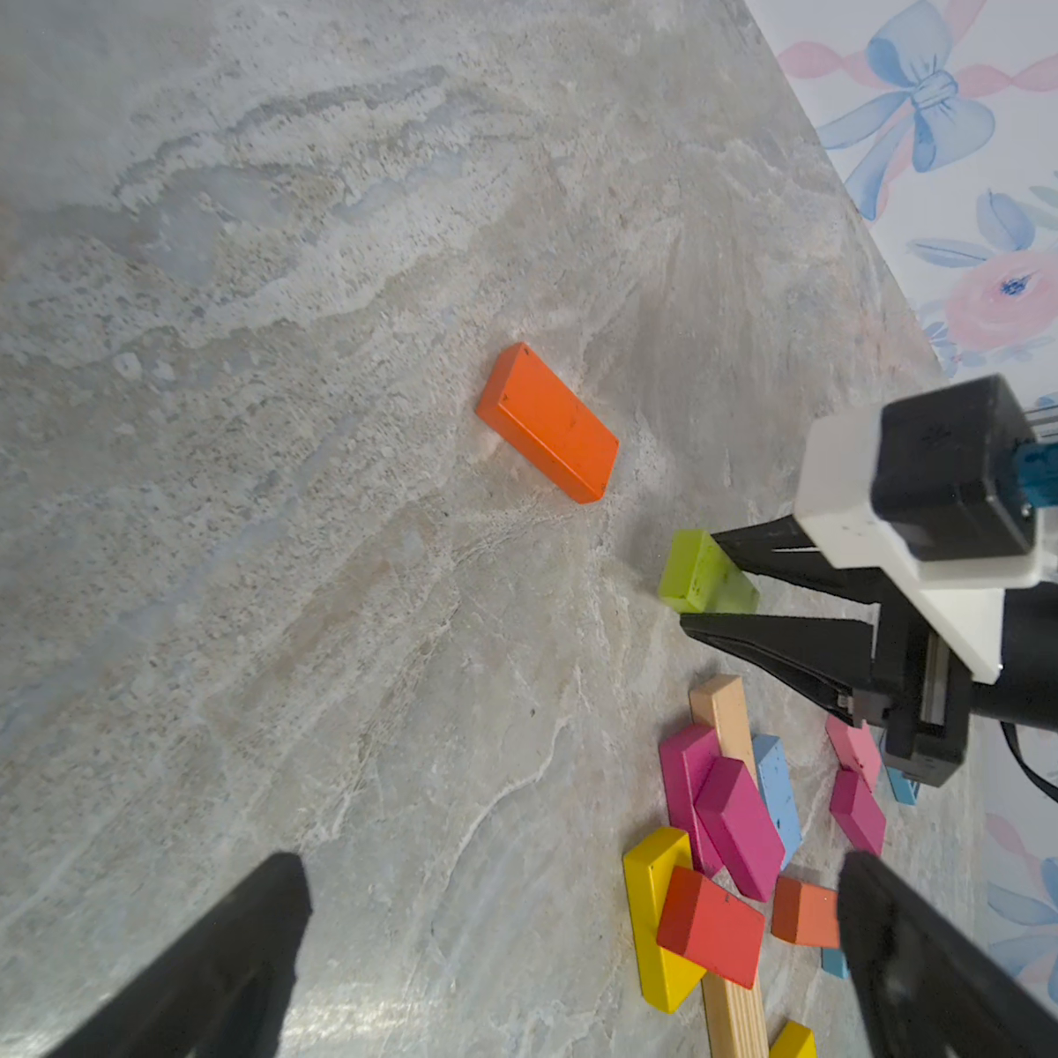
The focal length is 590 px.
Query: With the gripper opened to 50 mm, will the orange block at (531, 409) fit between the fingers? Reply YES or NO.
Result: YES
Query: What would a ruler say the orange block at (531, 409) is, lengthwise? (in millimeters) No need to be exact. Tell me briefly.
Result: It's about 62 mm long.
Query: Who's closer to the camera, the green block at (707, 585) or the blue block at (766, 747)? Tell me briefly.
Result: I'd say the green block.
